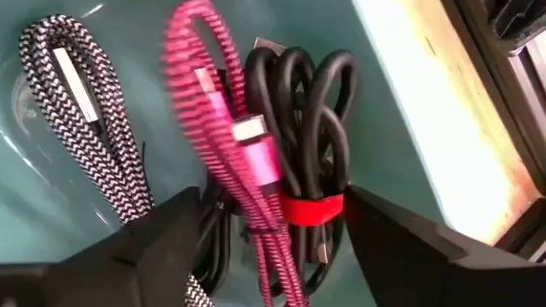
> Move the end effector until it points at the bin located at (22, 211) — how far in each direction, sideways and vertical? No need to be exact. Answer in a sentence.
Correction is 0.10 metres left and 0.02 metres down.
